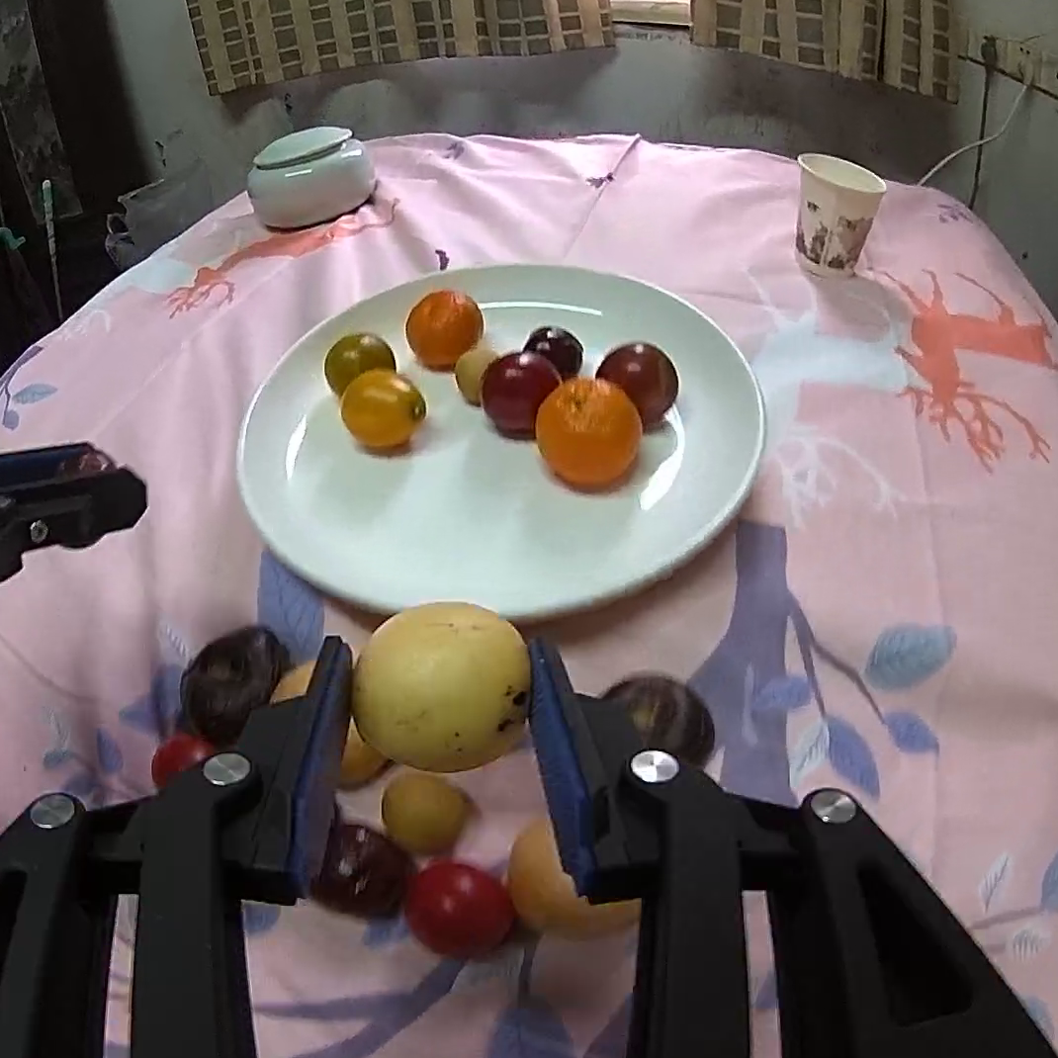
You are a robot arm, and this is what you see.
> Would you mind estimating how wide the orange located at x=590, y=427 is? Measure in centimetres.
Roughly 4.6 cm.
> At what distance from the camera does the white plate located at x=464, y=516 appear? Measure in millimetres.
Its depth is about 273 mm.
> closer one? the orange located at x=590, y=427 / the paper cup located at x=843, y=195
The orange is in front.
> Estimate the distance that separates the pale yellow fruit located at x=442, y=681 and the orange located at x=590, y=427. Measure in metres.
The distance is about 0.165 m.
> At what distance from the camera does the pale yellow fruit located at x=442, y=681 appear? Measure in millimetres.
About 111 mm from the camera.
